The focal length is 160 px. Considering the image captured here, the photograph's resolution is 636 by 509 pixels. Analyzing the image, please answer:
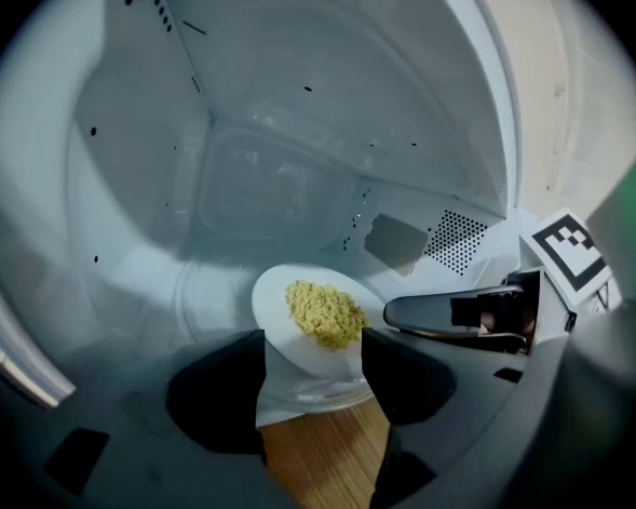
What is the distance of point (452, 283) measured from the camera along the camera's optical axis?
0.163 m

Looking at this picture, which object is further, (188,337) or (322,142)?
(322,142)

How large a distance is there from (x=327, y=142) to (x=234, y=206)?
0.175m

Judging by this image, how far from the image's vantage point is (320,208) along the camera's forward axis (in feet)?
1.020

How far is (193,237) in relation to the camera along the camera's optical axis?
0.665 feet

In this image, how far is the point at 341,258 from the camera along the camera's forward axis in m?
0.339

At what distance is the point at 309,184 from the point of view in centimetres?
27.8

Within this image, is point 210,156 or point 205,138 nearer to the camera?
point 205,138

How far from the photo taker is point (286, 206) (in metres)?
0.282

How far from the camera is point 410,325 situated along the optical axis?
0.114 m

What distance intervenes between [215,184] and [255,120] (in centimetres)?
11.0

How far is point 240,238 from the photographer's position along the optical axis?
0.854 ft

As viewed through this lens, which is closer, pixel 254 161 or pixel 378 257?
pixel 254 161

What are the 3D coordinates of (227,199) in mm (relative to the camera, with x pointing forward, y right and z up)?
(231, -144, 87)

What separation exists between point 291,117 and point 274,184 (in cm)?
11.4

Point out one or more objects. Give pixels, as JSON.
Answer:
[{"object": "white plate", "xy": [285, 337]}]

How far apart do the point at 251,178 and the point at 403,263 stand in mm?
266

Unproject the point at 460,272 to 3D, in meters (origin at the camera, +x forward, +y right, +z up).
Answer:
(0.157, 0.168, -0.022)
